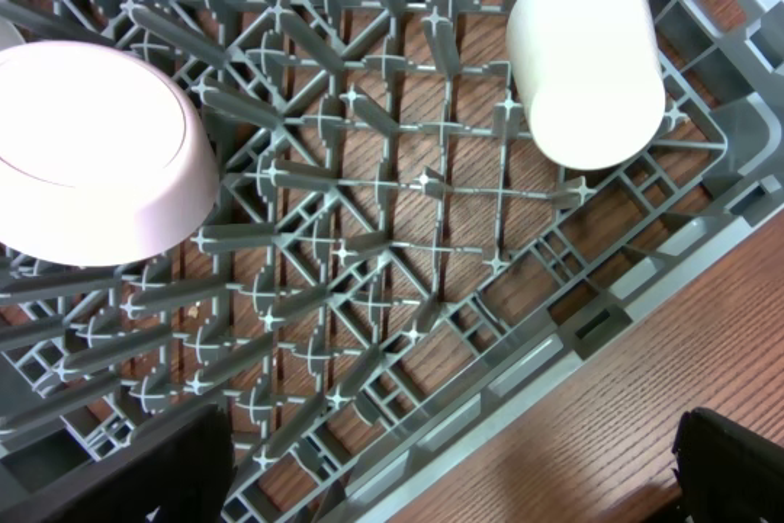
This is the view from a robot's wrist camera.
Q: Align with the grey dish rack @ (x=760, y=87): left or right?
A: Right.
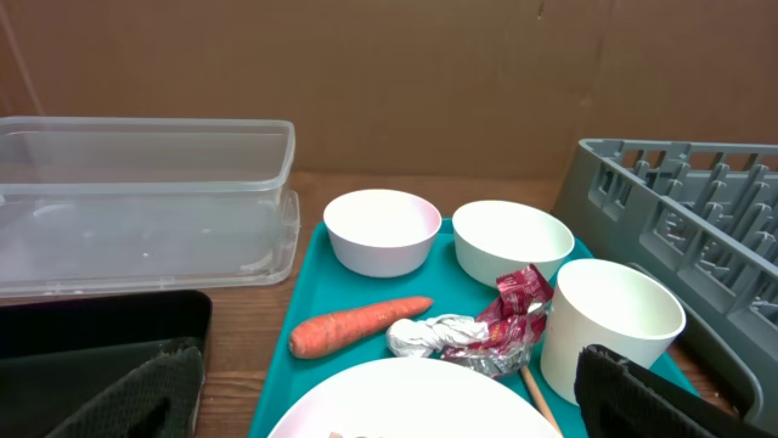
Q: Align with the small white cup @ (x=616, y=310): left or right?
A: Right.
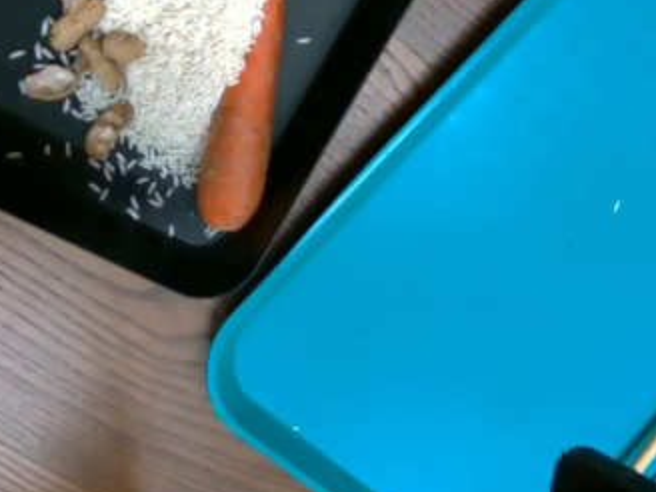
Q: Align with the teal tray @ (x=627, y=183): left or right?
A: Right.
